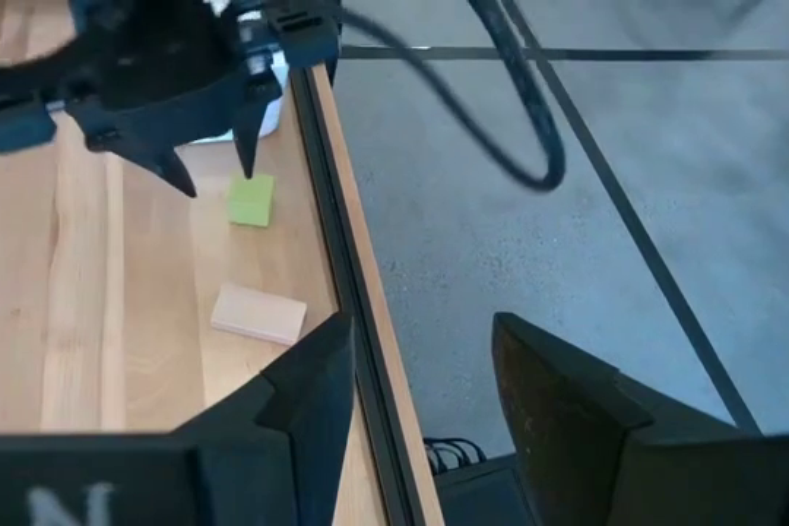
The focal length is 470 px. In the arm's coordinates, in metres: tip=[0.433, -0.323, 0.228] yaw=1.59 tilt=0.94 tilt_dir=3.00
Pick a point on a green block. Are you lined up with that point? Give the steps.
Green block: at (249, 190)
Spot straight below the gripper: (323, 479)
Error right in the picture ≈ -0.074 m
Error up in the picture ≈ 0.201 m
Picture right, in the arm's axes = (cos(yaw), sin(yaw)) = (cos(1.59), sin(1.59)) = (-0.019, 1.000)
Picture up, in the arm's axes = (-sin(yaw), cos(yaw)) = (-1.000, -0.019)
Move = error right * picture right + error up * picture up = -0.074 * (-0.019, 1.000) + 0.201 * (-1.000, -0.019) = (-0.200, -0.078) m
Goal = tip + move = (0.433, -0.323) + (-0.200, -0.078) = (0.233, -0.401) m
Distance to move = sqrt((-0.200)^2 + (-0.078)^2) = 0.215 m
Lined up (within 0.02 m)? 0.215 >= 0.02, so no
